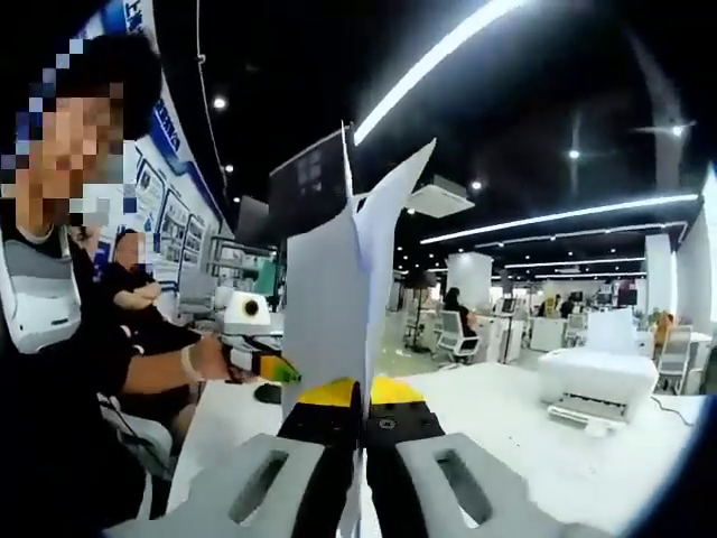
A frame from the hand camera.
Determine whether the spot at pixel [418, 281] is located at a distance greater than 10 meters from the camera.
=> no
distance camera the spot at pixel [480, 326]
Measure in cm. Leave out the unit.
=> 319.1
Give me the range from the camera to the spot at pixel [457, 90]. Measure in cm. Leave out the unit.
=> 160.9
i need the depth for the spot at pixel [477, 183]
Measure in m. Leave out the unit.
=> 3.055
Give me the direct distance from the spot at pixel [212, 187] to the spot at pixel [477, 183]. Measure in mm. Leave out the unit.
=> 4590
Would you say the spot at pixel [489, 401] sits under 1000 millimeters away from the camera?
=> yes
